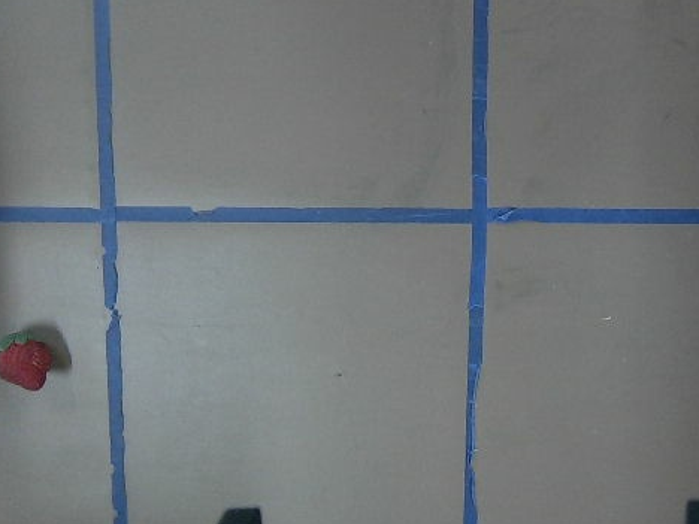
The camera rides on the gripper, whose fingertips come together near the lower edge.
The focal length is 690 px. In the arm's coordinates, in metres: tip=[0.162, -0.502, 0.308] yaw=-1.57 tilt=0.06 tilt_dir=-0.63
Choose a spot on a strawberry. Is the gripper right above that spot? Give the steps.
Strawberry: pixel (24, 359)
Spot straight below the gripper: (424, 331)
Offset right in the image ≈ -0.251 m
Offset up in the image ≈ -0.008 m
Image right, in the arm's axes = (cos(yaw), sin(yaw)) = (cos(-1.57), sin(-1.57)) = (0.001, -1.000)
Image up, in the arm's axes = (-sin(yaw), cos(yaw)) = (1.000, 0.001)
Move = offset right * image right + offset up * image up = -0.251 * (0.001, -1.000) + (-0.008) * (1.000, 0.001) = (-0.008, 0.251) m
New position = tip + move = (0.162, -0.502) + (-0.008, 0.251) = (0.154, -0.251) m
Length of the move = sqrt((-0.008)^2 + 0.251^2) = 0.251 m
Lined up (within 0.02 m)? 0.251 >= 0.02, so no
